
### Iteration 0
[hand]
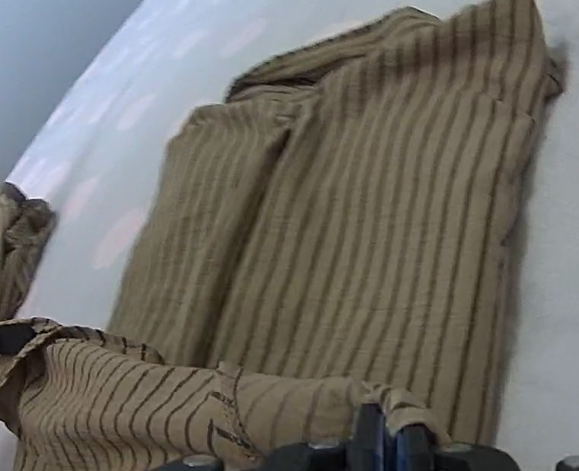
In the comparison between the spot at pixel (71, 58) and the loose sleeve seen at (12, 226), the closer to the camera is the loose sleeve seen at (12, 226).

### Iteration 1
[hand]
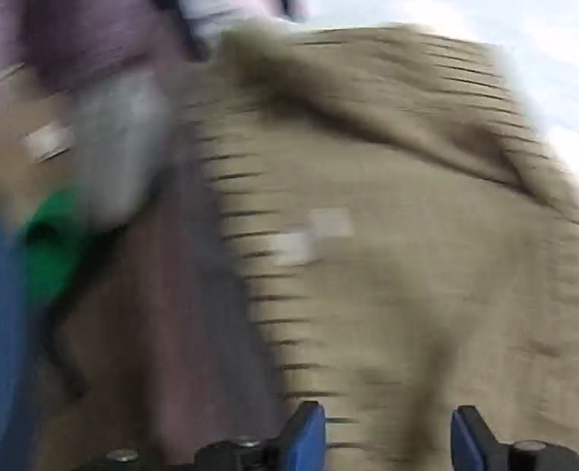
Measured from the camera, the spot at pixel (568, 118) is 48 cm away.
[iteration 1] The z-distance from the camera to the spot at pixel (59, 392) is 74 cm.
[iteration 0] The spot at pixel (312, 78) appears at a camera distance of 44 cm.
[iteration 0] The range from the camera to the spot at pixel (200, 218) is 38 cm.
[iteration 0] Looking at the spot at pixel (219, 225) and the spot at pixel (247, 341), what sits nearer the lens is the spot at pixel (247, 341).
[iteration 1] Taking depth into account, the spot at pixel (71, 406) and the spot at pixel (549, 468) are 77 cm apart.
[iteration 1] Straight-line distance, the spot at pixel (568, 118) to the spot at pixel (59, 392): 72 cm.
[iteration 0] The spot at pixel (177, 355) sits 32 cm from the camera.
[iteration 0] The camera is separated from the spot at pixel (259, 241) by 34 cm.
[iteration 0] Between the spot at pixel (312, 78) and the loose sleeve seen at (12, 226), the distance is 43 cm.
